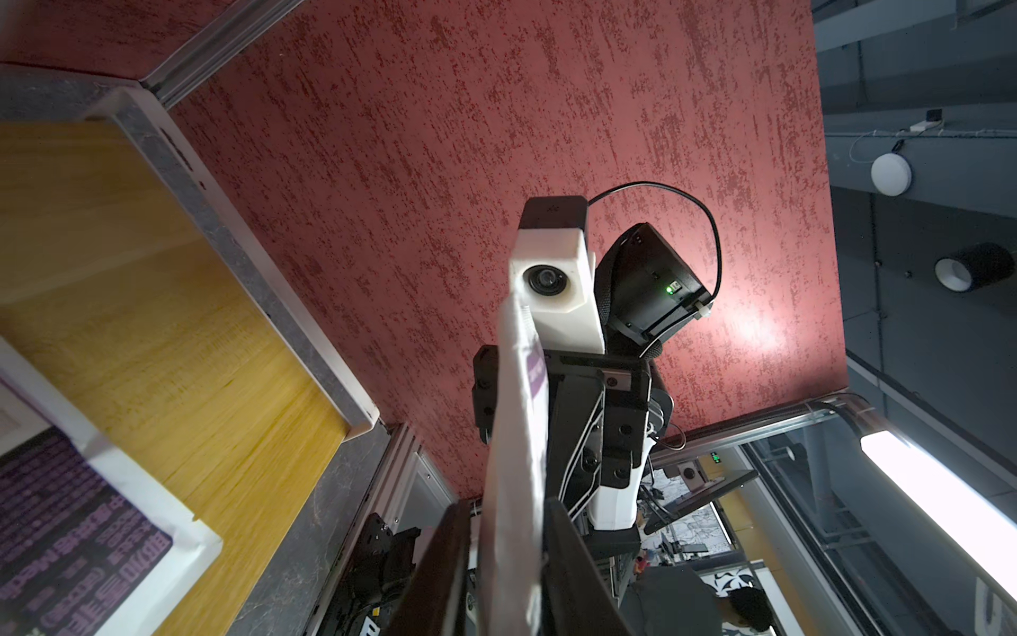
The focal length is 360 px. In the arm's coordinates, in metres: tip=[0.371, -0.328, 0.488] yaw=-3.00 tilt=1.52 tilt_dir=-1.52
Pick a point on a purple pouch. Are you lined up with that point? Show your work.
Purple pouch: pixel (516, 418)
Going straight down, the gripper lands at: (175, 617)
Gap right in the picture ≈ -0.015 m (measured in the arm's xy plane; from this camera angle, the point appears right of the landing spot)
Gap up in the picture ≈ 0.015 m
Picture right, in the arm's axes = (cos(yaw), sin(yaw)) = (cos(-3.00), sin(-3.00)) = (-0.990, -0.141)
Picture up, in the arm's axes = (-sin(yaw), cos(yaw)) = (0.141, -0.990)
Move = gap right · picture right + gap up · picture up = -0.015 · (-0.990, -0.141) + 0.015 · (0.141, -0.990) = (0.017, -0.013) m
Goal = tip + move = (0.371, -0.328) + (0.017, -0.013) = (0.388, -0.341) m
Length of the move = √(0.017² + (-0.013)²) = 0.021 m
Lined up (within 0.02 m)? 0.021 ≥ 0.02, so no
